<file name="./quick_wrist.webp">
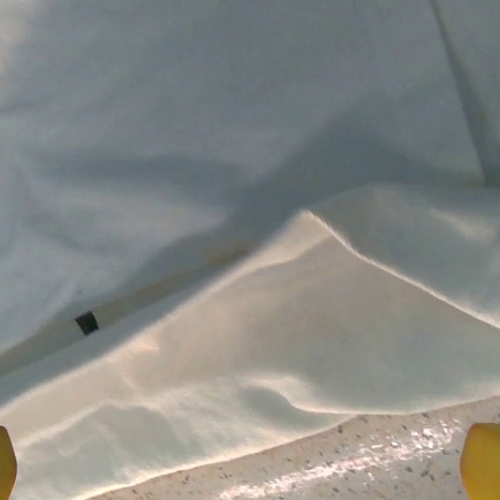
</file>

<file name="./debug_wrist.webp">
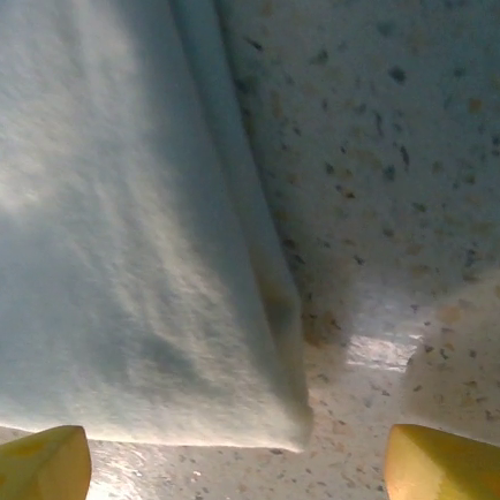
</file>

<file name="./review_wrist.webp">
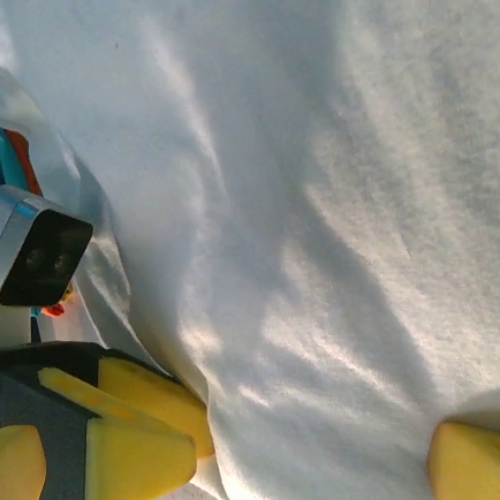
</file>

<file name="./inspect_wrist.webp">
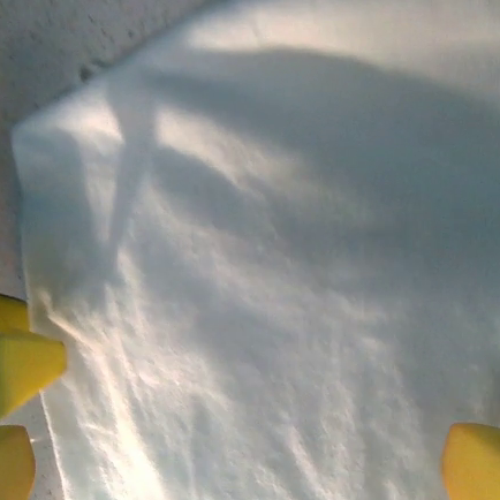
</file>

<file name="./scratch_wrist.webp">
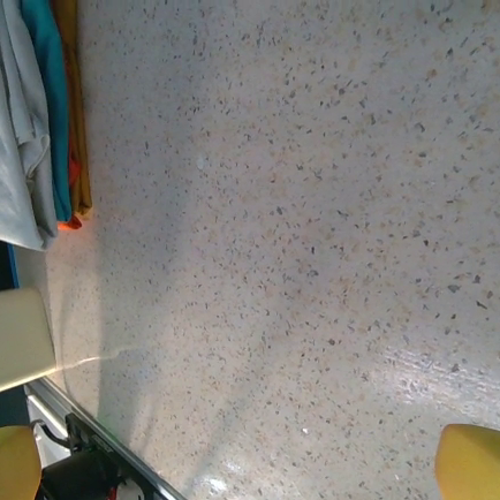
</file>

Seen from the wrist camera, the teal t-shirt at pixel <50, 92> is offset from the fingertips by 14.7 centimetres left.
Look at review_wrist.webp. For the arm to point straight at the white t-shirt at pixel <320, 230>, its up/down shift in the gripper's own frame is 3.5 centimetres up.
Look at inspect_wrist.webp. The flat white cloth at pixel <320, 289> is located 6.6 centimetres from the end effector's fingertips.
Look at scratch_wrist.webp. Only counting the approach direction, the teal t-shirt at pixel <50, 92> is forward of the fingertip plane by 31.9 centimetres.
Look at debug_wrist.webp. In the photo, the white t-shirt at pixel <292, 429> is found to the right of the gripper.
